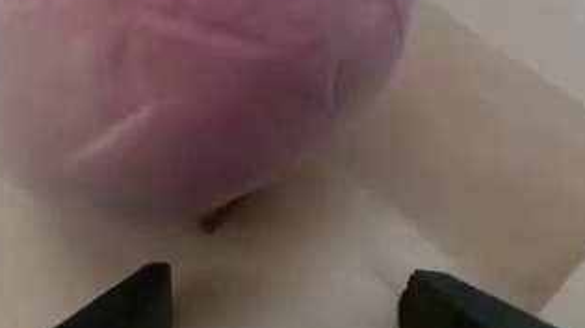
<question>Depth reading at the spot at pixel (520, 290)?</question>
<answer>11.3 centimeters</answer>
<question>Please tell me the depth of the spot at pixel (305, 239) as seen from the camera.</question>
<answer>11.7 centimeters</answer>
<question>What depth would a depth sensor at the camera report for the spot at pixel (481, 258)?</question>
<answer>11.6 centimeters</answer>
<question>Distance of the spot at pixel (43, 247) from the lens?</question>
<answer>11.4 centimeters</answer>
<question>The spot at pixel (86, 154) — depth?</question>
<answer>7.9 centimeters</answer>
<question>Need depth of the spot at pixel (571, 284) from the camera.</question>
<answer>11.4 centimeters</answer>
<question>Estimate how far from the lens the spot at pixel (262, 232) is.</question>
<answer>11.7 centimeters</answer>
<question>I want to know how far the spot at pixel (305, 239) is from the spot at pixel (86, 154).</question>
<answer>5.1 centimeters</answer>
